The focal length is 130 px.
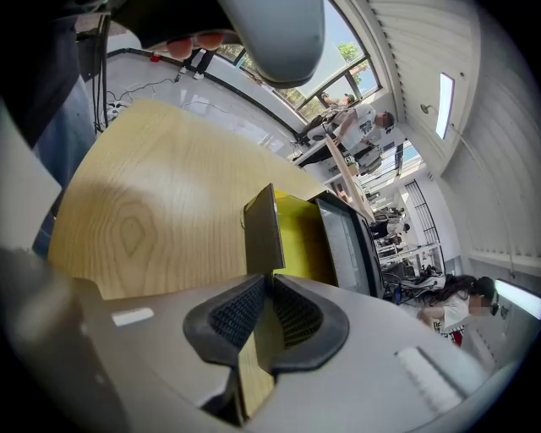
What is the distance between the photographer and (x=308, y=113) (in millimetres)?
11958

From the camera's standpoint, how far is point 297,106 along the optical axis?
1117.5cm

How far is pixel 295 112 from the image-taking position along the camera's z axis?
37.398ft

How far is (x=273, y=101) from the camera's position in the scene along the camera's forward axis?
997.3 centimetres

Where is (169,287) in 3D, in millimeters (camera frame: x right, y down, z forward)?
(-687, 522, 677)

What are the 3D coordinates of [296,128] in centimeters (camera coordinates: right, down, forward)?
(303.7, -932.8, 1272.9)

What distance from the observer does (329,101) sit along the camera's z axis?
402.90 inches

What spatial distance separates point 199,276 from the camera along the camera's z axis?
0.842m

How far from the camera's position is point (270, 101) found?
995.9 cm

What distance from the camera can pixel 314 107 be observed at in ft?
36.886

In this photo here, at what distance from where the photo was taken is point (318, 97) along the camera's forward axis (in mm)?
10177

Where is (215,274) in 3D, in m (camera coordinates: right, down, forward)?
(-0.429, 0.501, 0.919)
